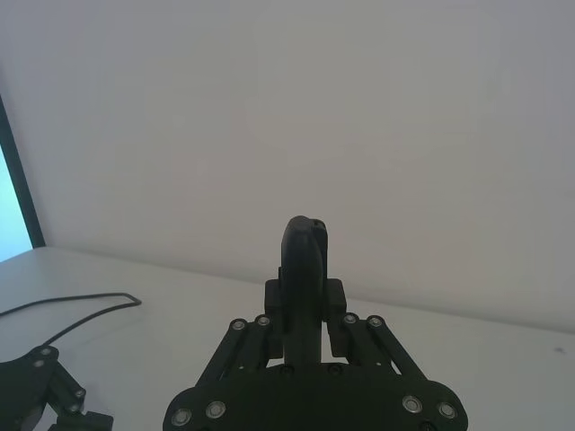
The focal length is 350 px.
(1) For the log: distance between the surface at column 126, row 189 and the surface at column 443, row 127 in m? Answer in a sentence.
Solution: Between the surface at column 126, row 189 and the surface at column 443, row 127, the distance is 0.533 m.
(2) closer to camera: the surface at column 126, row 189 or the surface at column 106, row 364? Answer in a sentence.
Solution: Comparing how far the surface at column 126, row 189 and the surface at column 106, row 364 are from the camera, the nearer is the surface at column 106, row 364.
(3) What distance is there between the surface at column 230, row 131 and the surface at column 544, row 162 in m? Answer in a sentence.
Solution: The Euclidean distance from the surface at column 230, row 131 to the surface at column 544, row 162 measures 0.414 m.
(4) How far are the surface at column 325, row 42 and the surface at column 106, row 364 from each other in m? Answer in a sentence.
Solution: The surface at column 325, row 42 and the surface at column 106, row 364 are 0.471 m apart.
